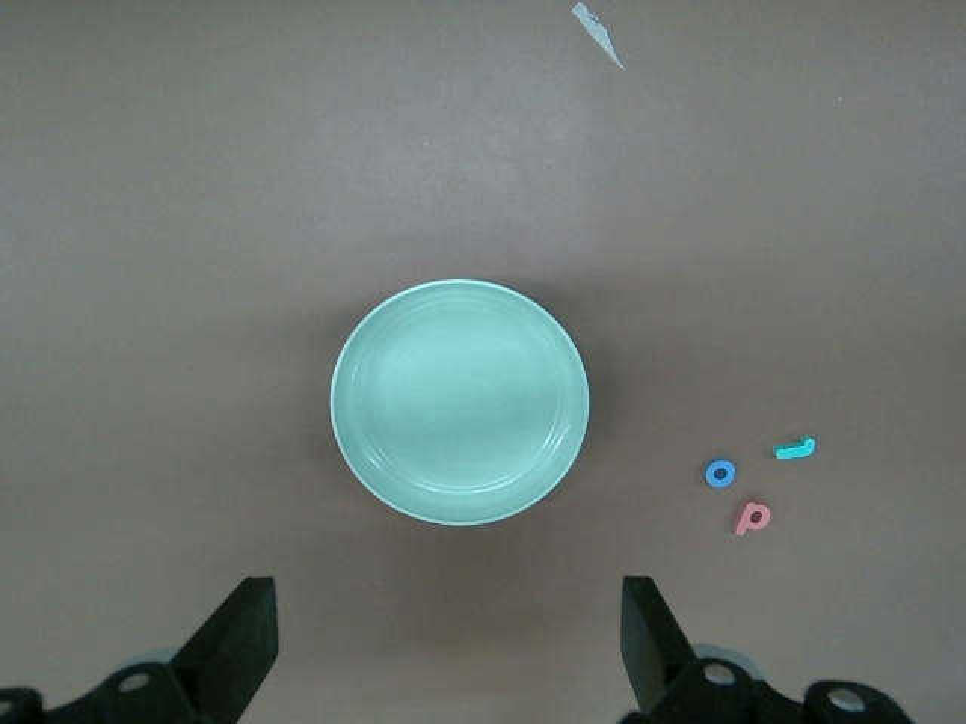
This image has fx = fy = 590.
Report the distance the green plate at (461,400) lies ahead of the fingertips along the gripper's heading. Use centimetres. 30.6 cm
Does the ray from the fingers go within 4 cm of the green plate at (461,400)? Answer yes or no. yes
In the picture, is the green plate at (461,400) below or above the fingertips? above
